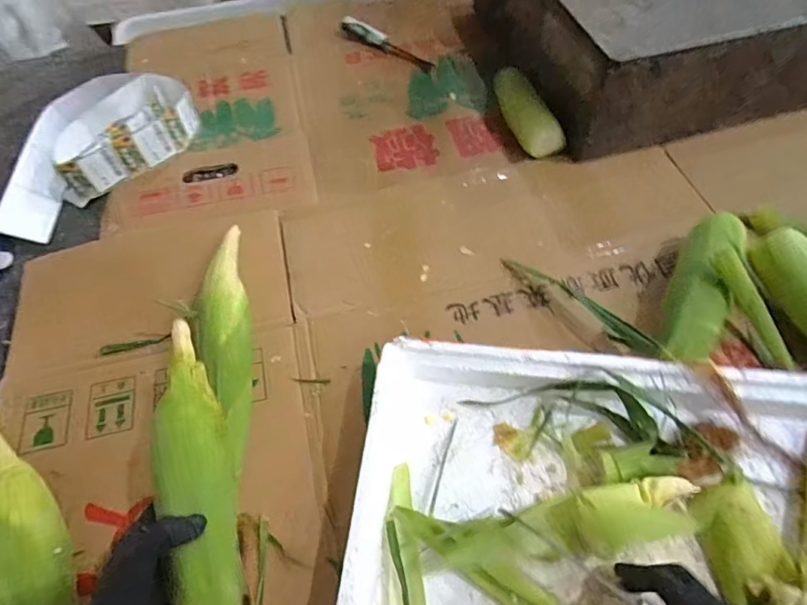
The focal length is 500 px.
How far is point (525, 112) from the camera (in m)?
0.697
